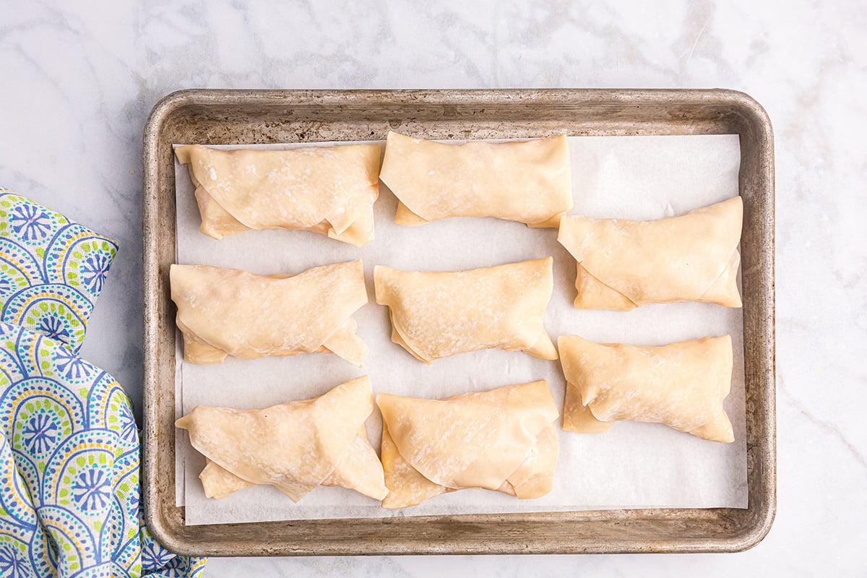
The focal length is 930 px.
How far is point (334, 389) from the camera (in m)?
0.49
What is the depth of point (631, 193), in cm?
50.0
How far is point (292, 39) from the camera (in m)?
0.51
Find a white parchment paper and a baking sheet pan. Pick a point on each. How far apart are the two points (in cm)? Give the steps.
White parchment paper: at (461, 248), depth ≈ 50.3 cm
Baking sheet pan: at (461, 121), depth ≈ 49.9 cm
Gap across the image ≈ 6.8 cm
Depth gap = 50.3 - 49.9 = 0.4 cm
Total distance = √(gap across the image² + depth gap²) = √(6.8² + 0.4²) = 6.8 cm
